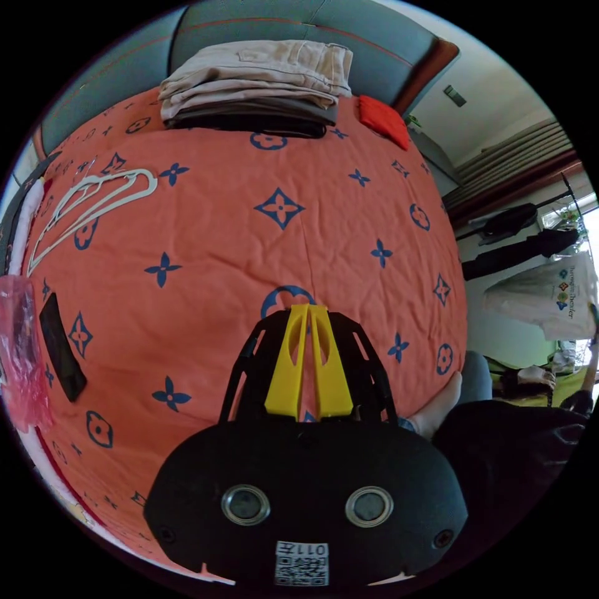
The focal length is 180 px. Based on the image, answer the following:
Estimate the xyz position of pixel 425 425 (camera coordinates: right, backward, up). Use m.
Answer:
(0.316, -0.320, -0.314)

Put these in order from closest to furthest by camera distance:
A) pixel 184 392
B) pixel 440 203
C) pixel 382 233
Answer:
pixel 184 392 → pixel 382 233 → pixel 440 203

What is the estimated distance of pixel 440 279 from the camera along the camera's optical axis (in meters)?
0.363

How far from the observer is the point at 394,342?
0.298m

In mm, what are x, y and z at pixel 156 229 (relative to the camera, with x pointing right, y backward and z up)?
(-229, -201, 117)

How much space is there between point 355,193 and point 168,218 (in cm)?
35.8

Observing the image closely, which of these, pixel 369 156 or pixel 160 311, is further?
pixel 369 156

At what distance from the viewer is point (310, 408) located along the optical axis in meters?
0.241

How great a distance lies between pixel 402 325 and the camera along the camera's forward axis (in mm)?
308

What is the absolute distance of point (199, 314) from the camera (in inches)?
8.42

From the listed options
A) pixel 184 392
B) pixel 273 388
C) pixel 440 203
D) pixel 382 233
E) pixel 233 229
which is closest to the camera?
pixel 273 388

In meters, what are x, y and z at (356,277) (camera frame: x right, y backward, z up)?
(0.092, -0.291, 0.046)

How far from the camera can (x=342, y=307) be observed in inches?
10.91

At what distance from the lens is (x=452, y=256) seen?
0.399m

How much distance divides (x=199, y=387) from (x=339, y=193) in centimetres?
41.0

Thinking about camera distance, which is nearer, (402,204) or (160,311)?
(160,311)

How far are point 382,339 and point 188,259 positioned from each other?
0.340 m

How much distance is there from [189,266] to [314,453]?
0.261m

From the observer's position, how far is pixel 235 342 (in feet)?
0.734

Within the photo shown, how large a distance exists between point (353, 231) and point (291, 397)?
0.310 metres

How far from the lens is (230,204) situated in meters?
0.243

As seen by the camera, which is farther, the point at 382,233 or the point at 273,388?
the point at 382,233

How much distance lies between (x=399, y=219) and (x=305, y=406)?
0.430 meters
